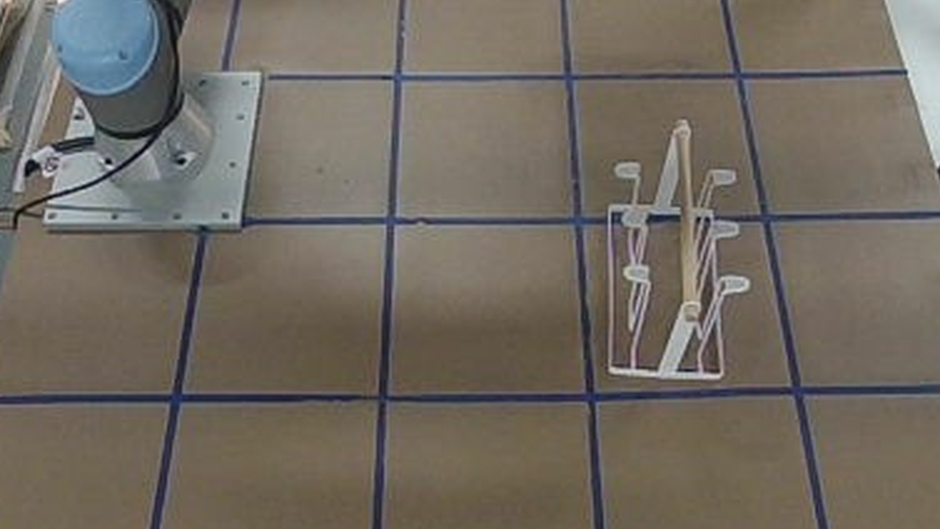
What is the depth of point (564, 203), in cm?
119.2
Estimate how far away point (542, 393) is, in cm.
106.4
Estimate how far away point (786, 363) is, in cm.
108.1
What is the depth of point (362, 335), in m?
1.104
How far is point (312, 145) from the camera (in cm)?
124.5
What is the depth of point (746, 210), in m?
1.185
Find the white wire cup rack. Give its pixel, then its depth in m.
(664, 253), 1.143 m
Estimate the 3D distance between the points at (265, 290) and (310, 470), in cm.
23.9
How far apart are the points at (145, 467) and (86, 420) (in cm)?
9.5
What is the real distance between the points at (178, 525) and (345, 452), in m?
0.192
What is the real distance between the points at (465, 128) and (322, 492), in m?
0.525
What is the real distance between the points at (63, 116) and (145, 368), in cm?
41.2
